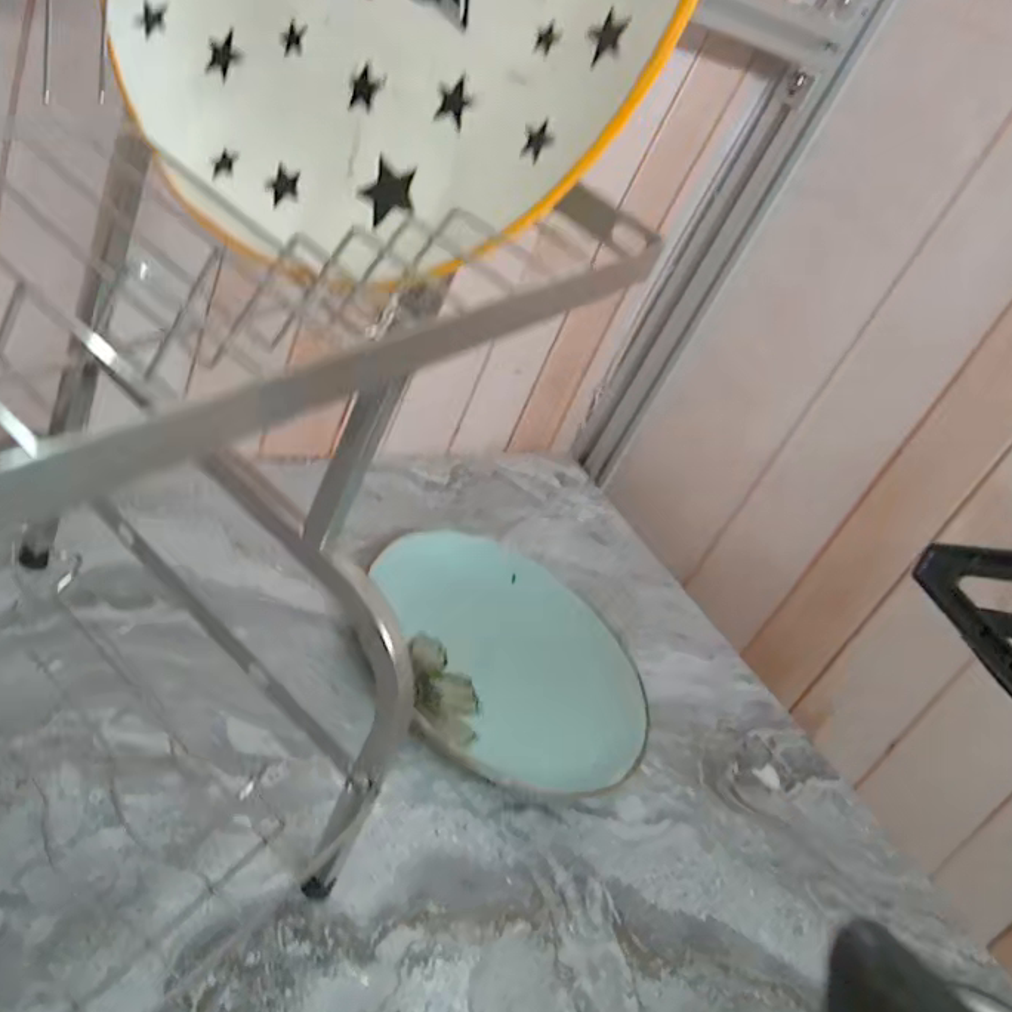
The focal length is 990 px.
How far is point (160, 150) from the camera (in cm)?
34.6
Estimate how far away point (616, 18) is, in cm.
26.8
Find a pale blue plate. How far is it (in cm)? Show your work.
Position in the image: (534, 650)
Edge pixels: (478, 537), (558, 795)
Size in the image = √((558 - 478)² + (795 - 537)²) = 270 px
Real size ≈ 17.4 cm
Distance from the camera = focal length × real size / size in the image = 990 × 17.4 / 270 = 63.8 cm
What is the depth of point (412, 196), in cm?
30.6
